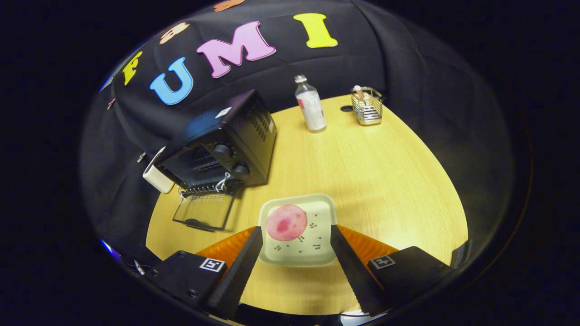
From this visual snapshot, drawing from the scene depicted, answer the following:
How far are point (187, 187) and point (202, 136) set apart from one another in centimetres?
29.9

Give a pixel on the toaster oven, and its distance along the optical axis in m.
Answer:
[235, 136], 0.245 m

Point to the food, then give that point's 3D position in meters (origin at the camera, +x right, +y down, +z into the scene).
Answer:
[286, 222], at (-0.014, 0.114, 0.260)

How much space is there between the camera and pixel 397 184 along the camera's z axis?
0.23 m

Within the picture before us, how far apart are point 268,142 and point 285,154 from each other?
0.06 metres

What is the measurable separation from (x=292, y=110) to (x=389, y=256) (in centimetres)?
63.8

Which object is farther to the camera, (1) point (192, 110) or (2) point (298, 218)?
(1) point (192, 110)

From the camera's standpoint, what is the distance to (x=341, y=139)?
0.37 metres

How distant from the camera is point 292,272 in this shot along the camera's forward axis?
0.19 meters

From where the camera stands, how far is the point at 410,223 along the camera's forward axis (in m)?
0.17

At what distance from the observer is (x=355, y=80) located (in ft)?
1.98

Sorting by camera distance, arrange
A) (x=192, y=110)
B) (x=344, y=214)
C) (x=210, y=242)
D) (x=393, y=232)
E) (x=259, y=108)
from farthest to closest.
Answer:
(x=192, y=110) > (x=259, y=108) > (x=210, y=242) > (x=344, y=214) > (x=393, y=232)

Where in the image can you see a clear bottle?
(310,105)

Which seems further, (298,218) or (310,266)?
(298,218)

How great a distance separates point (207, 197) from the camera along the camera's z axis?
15.42 inches

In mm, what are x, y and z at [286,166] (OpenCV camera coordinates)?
(-19, -6, 370)

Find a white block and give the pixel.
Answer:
[157, 177]

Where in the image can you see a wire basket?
[367,107]

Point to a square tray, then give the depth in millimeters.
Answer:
(272, 253), 226 millimeters

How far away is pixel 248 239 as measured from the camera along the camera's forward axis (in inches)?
4.26

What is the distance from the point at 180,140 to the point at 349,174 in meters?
0.39

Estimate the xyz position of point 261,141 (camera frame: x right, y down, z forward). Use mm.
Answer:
(-77, -75, 341)

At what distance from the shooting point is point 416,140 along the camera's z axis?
0.903 feet
